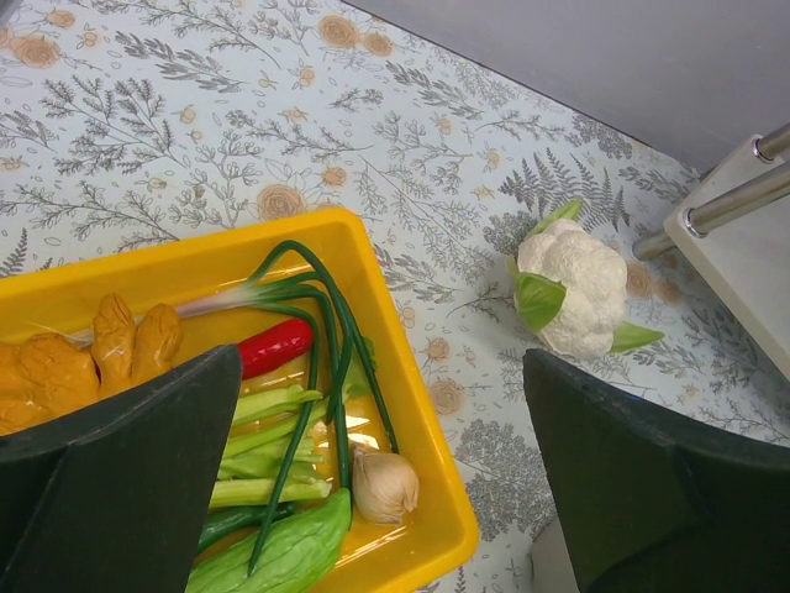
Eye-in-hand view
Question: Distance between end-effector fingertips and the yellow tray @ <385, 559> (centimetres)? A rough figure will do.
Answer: 22 cm.

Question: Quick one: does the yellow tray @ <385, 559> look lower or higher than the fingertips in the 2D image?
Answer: Lower.

